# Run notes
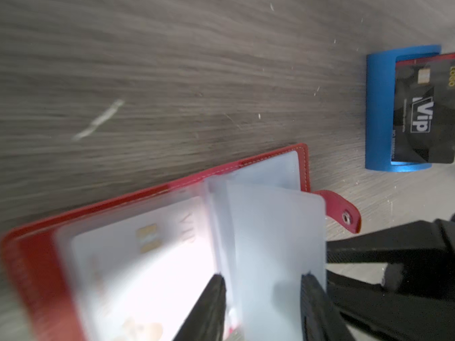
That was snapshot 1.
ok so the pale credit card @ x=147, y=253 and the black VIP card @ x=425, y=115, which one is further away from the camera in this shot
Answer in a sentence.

The black VIP card lies farther out.

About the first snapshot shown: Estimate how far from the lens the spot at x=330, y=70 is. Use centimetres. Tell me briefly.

16.8 centimetres or so.

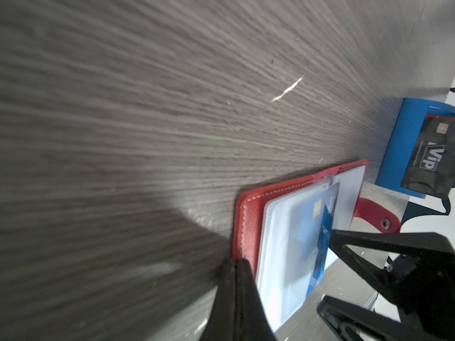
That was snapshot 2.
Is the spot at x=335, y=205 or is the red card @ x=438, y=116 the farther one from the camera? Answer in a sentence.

The red card @ x=438, y=116 is deeper.

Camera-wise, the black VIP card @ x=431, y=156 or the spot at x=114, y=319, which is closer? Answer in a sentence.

The spot at x=114, y=319 is nearer.

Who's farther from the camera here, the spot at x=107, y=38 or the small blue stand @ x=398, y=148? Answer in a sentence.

The more distant is the small blue stand @ x=398, y=148.

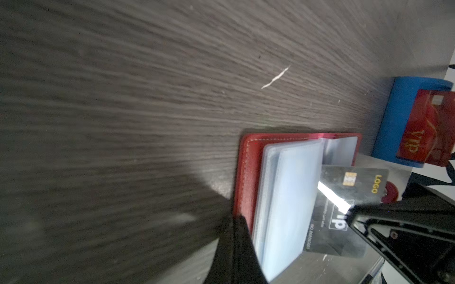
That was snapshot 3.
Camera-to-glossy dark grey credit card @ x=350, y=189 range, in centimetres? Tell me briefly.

Depth: 12.4 centimetres.

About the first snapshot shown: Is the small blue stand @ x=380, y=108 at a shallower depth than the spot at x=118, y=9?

no

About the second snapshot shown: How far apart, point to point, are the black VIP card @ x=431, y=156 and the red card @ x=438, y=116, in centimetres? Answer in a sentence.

My estimate is 4.3 centimetres.

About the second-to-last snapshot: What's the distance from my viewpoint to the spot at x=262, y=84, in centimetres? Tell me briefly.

Estimated at 7.6 centimetres.

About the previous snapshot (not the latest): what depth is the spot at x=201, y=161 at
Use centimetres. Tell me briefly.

6.8 centimetres or so.

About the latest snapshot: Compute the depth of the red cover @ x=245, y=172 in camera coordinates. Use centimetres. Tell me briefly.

About 8.8 centimetres from the camera.

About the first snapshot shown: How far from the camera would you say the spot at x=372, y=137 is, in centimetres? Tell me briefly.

Depth: 20.1 centimetres.

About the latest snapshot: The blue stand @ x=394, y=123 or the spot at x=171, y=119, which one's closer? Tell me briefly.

Looks like the spot at x=171, y=119.

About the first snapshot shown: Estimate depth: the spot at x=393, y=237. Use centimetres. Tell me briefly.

Maybe 10.1 centimetres.

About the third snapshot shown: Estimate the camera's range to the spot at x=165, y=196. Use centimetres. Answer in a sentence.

It's 6.9 centimetres away.

